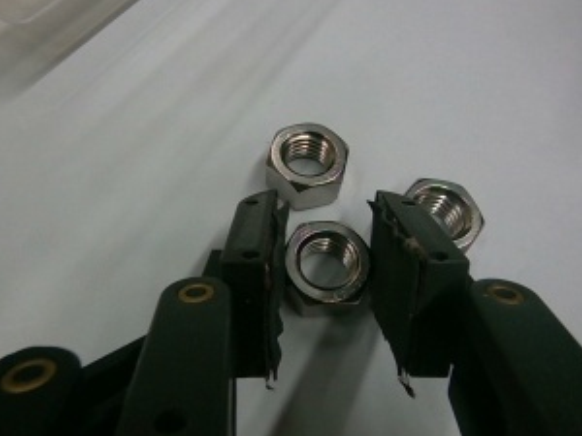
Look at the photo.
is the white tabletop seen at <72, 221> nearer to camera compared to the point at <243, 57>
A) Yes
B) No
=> A) Yes
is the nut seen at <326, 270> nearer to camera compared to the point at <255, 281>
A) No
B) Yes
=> A) No
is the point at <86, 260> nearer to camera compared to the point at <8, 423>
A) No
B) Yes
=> A) No
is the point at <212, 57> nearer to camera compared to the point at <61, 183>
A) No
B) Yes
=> A) No
